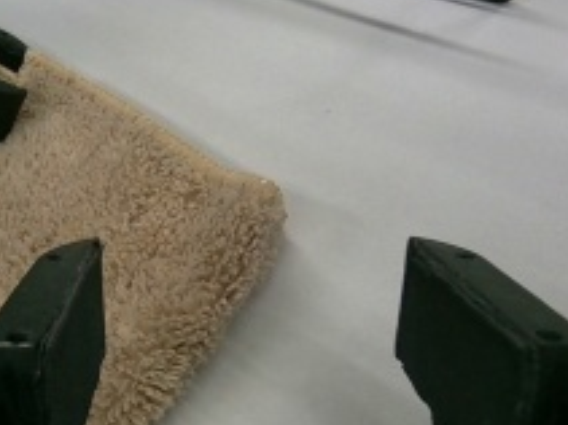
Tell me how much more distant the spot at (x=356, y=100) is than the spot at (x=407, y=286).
9.2 cm

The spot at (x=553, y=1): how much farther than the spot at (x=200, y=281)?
6.0 cm

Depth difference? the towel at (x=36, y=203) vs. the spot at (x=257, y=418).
4.1 cm

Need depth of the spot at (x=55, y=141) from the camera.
19.3 cm

